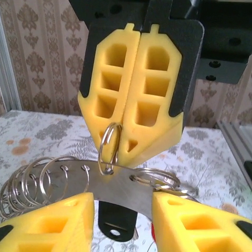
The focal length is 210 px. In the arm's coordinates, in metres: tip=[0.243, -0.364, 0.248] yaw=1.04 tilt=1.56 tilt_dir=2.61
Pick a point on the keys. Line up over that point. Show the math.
Keys: pixel (116, 227)
Where the gripper would land: (124, 201)
Gap right in the picture ~ -0.005 m
Gap up in the picture ~ 0.002 m
Picture right, in the arm's axes = (cos(yaw), sin(yaw)) = (cos(1.04), sin(1.04)) = (0.506, 0.862)
Picture up, in the arm's axes = (-sin(yaw), cos(yaw)) = (-0.862, 0.506)
Move = gap right * picture right + gap up * picture up = -0.005 * (0.506, 0.862) + 0.002 * (-0.862, 0.506) = (-0.004, -0.003) m
Target = tip + move = (0.243, -0.364) + (-0.004, -0.003) = (0.239, -0.367) m
Length of the move = sqrt((-0.004)**2 + (-0.003)**2) = 0.005 m
Lined up before moving (within 0.02 m)? 0.005 < 0.02, so yes
